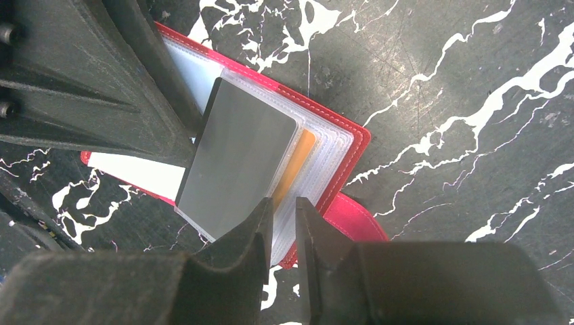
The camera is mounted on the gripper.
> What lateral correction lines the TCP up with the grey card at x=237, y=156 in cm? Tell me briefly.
Probably 2.3 centimeters to the left.
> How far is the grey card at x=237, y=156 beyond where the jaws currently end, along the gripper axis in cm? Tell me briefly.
1.5 centimeters forward.
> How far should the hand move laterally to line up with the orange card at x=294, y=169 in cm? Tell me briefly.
Around 0.5 centimeters to the right.
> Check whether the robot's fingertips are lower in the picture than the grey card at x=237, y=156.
Yes.
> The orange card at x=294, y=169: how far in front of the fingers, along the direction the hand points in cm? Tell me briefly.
0.7 centimeters.
